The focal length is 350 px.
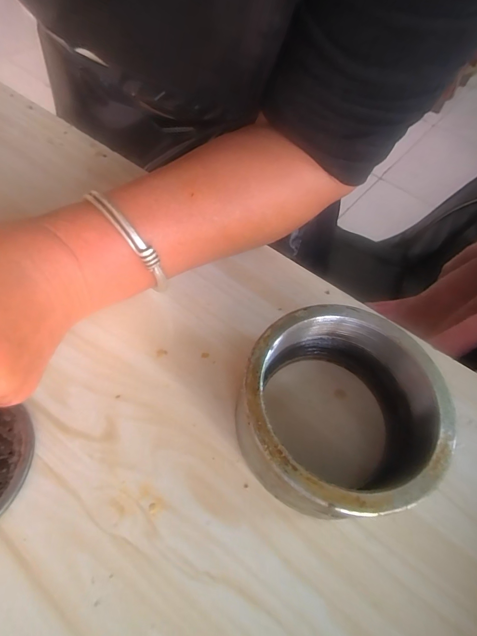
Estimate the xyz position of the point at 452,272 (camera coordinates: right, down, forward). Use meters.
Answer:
(0.302, -0.064, 0.499)

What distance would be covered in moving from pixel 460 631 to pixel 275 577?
3.54 inches

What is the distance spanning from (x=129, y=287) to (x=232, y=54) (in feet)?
0.48

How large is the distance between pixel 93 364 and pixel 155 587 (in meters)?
0.12

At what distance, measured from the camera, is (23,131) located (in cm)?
33.1

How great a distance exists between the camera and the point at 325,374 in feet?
0.75

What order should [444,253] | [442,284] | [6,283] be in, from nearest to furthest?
1. [6,283]
2. [442,284]
3. [444,253]

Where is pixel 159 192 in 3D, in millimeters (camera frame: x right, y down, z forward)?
(-46, -73, 207)

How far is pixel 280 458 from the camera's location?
153 millimetres

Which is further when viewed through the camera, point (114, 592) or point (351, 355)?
point (351, 355)

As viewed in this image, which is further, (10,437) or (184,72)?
(184,72)

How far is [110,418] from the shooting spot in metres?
0.20

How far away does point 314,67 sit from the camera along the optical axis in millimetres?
183

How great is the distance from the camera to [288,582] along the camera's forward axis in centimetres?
17.2

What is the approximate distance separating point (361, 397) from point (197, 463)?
108mm

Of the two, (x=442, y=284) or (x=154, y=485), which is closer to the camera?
(x=154, y=485)

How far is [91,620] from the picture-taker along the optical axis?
156 millimetres

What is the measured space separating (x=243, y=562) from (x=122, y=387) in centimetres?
11.3

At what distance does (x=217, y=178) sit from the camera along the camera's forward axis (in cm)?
21.6

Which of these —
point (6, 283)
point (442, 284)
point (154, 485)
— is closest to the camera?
point (6, 283)

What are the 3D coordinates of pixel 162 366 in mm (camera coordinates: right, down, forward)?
(-47, 30, 220)

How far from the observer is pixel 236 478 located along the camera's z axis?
192 millimetres

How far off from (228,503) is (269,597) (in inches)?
1.74
